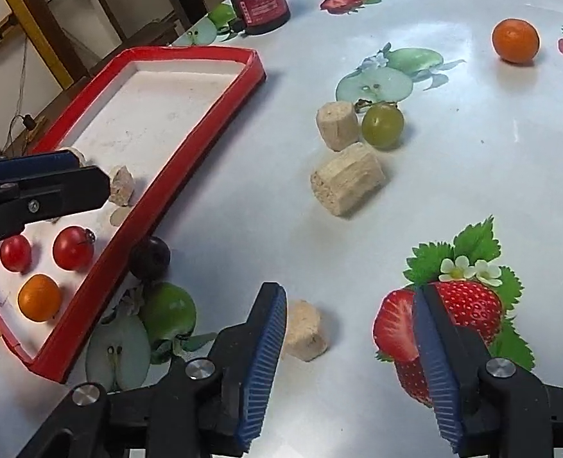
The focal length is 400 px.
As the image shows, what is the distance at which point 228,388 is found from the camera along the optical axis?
0.267 ft

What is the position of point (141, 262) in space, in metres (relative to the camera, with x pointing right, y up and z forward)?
(-0.086, -0.021, 0.232)

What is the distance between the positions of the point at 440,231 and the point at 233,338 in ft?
0.44

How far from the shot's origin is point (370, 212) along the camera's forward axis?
21.5 centimetres

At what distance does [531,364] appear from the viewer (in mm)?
138

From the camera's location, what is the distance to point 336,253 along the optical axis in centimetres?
20.8

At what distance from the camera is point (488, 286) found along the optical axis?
0.542ft

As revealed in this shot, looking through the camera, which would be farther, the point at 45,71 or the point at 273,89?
the point at 45,71

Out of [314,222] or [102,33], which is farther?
[102,33]

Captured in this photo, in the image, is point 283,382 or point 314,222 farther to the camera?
point 314,222

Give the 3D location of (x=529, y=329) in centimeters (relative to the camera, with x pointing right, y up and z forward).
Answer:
(10.7, -4.7, 14.6)

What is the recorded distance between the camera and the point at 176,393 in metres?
0.08

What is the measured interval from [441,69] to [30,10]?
2067mm

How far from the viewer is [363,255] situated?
0.661ft

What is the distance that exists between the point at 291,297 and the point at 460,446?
0.14m

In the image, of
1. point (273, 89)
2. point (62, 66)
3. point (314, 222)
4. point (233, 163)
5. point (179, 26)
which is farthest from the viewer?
point (179, 26)

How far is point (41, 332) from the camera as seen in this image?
0.25 m

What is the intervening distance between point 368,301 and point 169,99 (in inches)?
10.94

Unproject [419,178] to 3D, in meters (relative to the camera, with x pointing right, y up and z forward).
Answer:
(0.078, 0.028, 0.215)

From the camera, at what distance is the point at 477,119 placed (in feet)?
0.73

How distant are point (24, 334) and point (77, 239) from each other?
0.10m

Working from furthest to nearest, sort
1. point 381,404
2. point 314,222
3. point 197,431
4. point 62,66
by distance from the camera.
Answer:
point 62,66
point 314,222
point 381,404
point 197,431

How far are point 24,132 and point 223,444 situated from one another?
2.26 m
